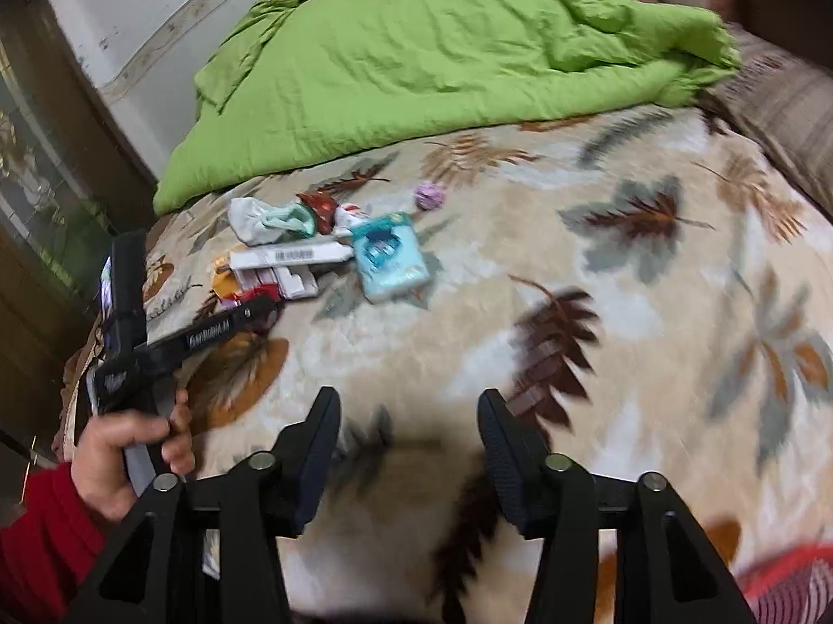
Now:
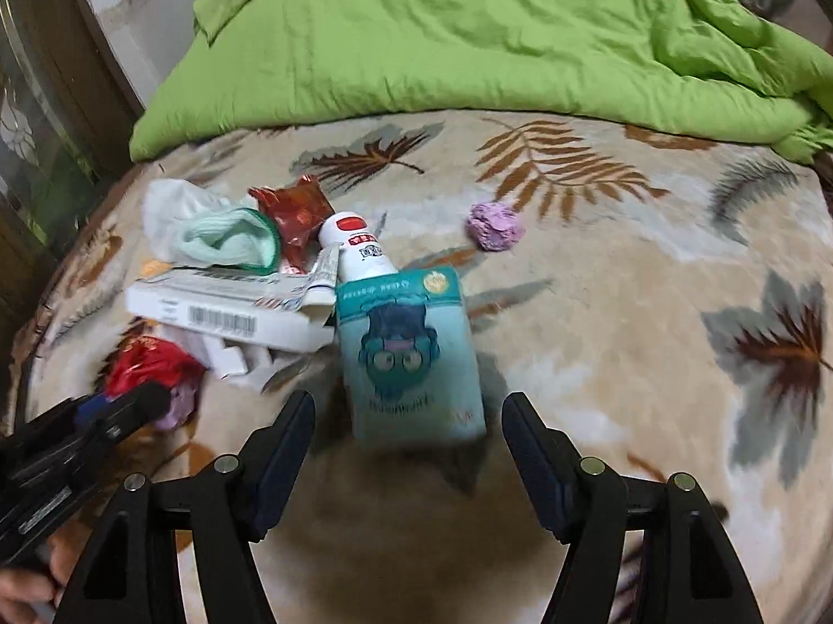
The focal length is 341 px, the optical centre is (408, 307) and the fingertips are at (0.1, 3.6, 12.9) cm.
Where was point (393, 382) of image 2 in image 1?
[381, 260]
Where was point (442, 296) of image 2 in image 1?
[399, 223]
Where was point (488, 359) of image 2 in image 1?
[428, 253]
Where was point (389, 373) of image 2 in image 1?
[379, 257]
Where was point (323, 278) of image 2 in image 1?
[343, 228]
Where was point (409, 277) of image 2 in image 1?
[383, 218]
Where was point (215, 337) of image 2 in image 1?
[289, 268]
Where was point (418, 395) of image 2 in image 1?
[393, 263]
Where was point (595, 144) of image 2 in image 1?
[495, 141]
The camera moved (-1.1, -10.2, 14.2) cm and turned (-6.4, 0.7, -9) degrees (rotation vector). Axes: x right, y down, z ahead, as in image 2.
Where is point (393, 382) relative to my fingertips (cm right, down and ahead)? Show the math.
Same point in image 1: (381, 260)
Lens distortion: small
Corrected for the turn = (381, 260) rotated by (6.4, -0.7, 9) degrees = (387, 216)
Parallax in y = 216 - 382 = -166 px
Pixels from centre = 216 - 307 = -91 px
Depth = (focal length · move down - pixels from centre · move ahead) / parallax = (341 · (-10.2) - (-91) · 14.2) / (-166) = (-3478.2 - (-1292.2)) / (-166) = -2186 / (-166) = 13.2 cm
Right of the camera = (x - centre x) · depth / focal length = (393 - 408) · 13.2 / 341 = -0.6 cm
Down from the camera = (y - centre y) · depth / focal length = (382 - 307) · 13.2 / 341 = 2.9 cm
From the fingertips = (right, down, depth) - fingertips = (-0.6, 2.9, 13.2) - (0.1, 3.6, 12.9) = (-0.7, -0.7, 0.3) cm
If I closed now, would that point be between the fingertips? yes
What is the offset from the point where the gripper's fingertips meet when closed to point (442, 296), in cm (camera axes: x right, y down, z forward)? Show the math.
Same point in image 1: (399, 223)
Lens distortion: small
Corrected for the turn = (399, 223) rotated by (6.4, -0.7, 9) degrees = (411, 181)
Parallax in y = 181 - 296 = -115 px
Pixels from centre = 181 - 307 = -126 px
Depth = (focal length · move down - pixels from centre · move ahead) / parallax = (341 · (-10.2) - (-126) · 14.2) / (-115) = (-3478.2 - (-1789.2)) / (-115) = -1689 / (-115) = 14.7 cm
Right of the camera = (x - centre x) · depth / focal length = (442 - 408) · 14.7 / 341 = 1.5 cm
Down from the camera = (y - centre y) · depth / focal length = (296 - 307) · 14.7 / 341 = -0.5 cm
From the fingertips = (right, down, depth) - fingertips = (1.5, -0.5, 14.7) - (0.1, 3.6, 12.9) = (1.4, -4.1, 1.8) cm
If I closed now, would that point be between the fingertips? no
